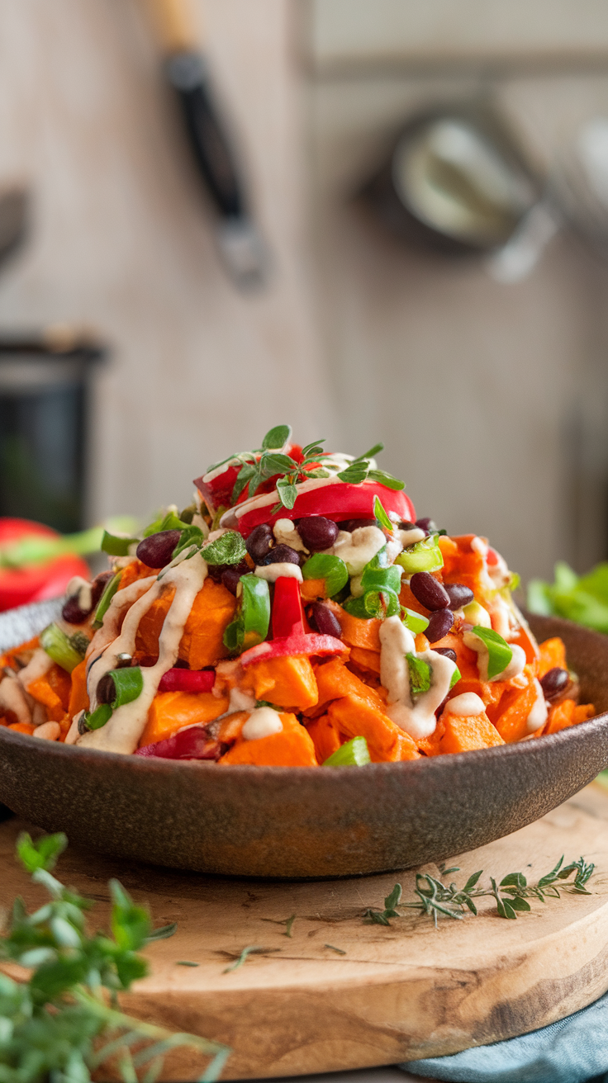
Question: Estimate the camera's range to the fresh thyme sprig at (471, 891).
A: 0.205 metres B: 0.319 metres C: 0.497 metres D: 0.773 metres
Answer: C

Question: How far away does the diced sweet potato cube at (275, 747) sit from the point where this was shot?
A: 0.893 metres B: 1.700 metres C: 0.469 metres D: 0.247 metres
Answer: C

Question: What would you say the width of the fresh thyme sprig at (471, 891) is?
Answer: 0.016 metres.

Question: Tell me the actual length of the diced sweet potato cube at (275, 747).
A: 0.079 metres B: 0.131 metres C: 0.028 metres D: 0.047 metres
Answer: C

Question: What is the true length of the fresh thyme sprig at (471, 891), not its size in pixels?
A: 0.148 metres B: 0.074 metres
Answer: B

